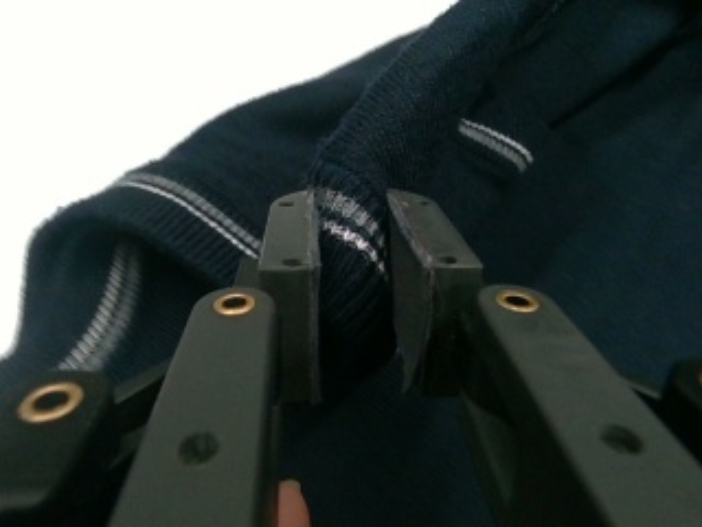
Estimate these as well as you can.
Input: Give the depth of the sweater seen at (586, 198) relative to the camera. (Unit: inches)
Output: 7.4 inches.
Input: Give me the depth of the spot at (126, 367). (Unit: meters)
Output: 0.119 meters.
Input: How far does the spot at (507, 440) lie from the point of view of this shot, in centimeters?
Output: 7.1 centimeters.
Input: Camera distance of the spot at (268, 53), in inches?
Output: 10.9 inches.
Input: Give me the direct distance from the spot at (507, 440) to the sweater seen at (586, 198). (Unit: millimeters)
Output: 145 millimeters.
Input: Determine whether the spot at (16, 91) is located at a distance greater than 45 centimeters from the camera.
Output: No.
